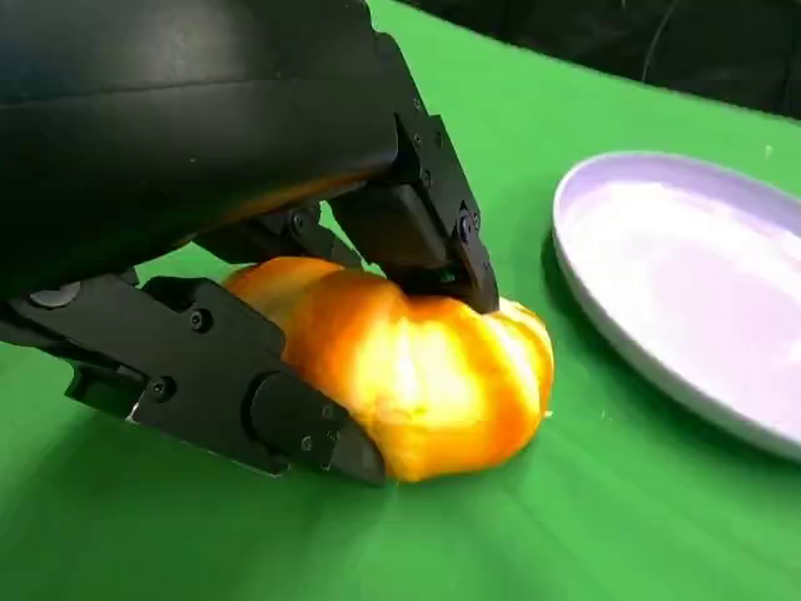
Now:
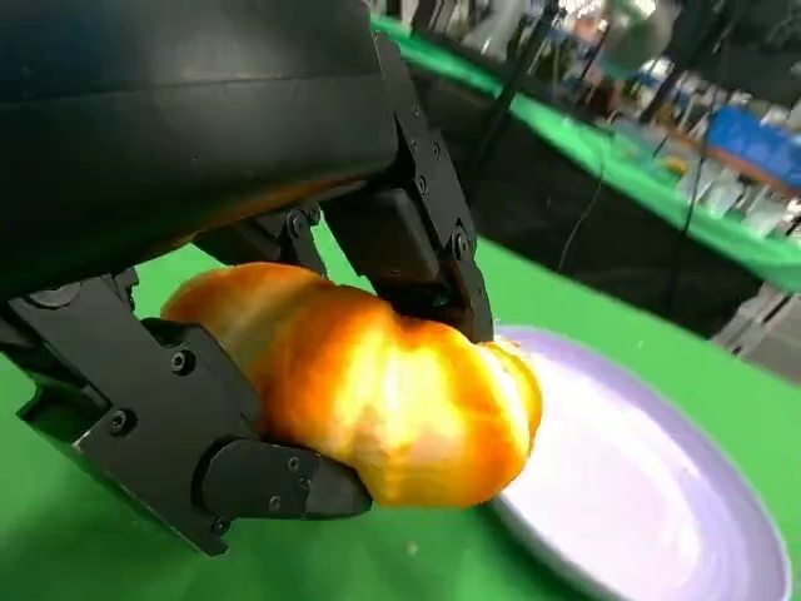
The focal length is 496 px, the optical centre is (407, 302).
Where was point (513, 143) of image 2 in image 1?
out of view
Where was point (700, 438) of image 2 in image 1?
out of view
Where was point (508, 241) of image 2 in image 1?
[578, 62]
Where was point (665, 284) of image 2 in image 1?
[778, 78]
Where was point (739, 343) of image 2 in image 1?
out of view
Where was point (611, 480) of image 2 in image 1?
[762, 312]
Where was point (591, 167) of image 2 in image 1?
out of view
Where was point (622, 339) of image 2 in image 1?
[745, 149]
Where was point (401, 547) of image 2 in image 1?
hidden
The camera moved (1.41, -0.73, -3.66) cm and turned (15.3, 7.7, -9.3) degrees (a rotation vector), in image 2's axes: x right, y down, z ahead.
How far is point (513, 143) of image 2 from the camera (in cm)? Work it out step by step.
In image 1: out of view, so can't triangulate
Depth ≈ 89.0 cm
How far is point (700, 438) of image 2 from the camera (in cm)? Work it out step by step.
In image 1: out of view, so can't triangulate
Depth ≈ 31.4 cm
